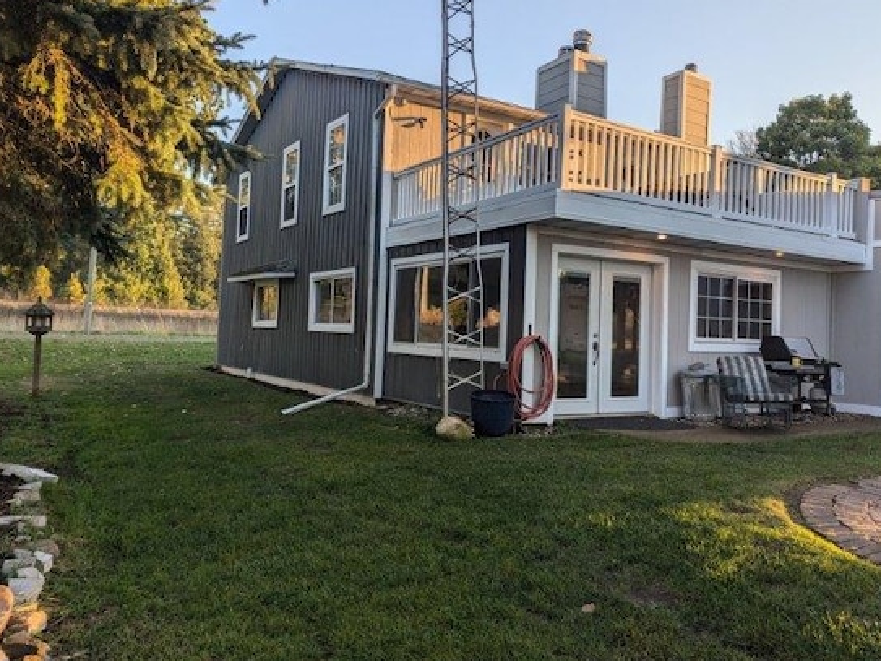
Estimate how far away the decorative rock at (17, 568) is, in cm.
372.1
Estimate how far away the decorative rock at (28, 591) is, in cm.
342.6
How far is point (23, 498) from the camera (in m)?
5.080
